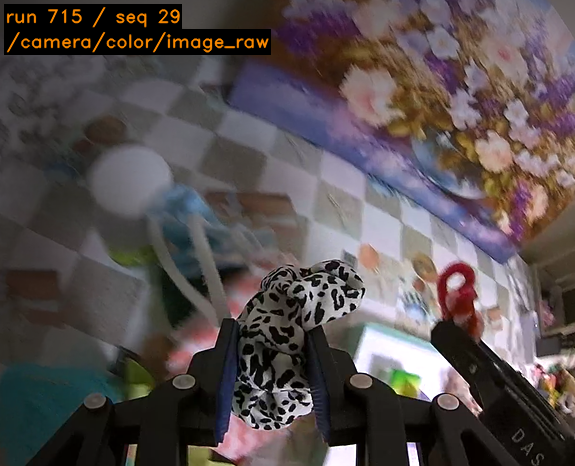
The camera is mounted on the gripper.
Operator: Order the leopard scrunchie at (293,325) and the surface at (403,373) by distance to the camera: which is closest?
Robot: the leopard scrunchie at (293,325)
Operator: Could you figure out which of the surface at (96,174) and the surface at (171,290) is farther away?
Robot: the surface at (171,290)
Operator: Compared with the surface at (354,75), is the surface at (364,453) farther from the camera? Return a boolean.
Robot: false
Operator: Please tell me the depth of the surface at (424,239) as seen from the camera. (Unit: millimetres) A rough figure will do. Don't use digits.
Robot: three hundred ninety-four millimetres
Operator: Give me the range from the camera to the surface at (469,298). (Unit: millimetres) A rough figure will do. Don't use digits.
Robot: one hundred forty-one millimetres
